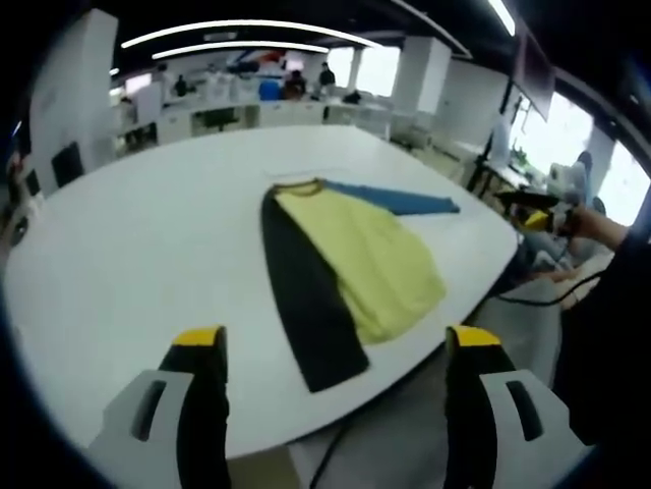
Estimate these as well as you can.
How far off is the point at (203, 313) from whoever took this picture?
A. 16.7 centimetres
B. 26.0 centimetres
B.
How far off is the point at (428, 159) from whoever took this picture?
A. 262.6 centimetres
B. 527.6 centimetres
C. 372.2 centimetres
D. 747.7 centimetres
C.
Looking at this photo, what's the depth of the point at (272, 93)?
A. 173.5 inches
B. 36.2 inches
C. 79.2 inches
C.
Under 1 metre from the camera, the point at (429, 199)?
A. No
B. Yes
B.
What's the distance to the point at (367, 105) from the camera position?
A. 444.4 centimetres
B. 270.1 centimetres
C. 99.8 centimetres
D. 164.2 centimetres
B.
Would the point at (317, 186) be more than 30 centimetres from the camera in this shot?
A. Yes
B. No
A.
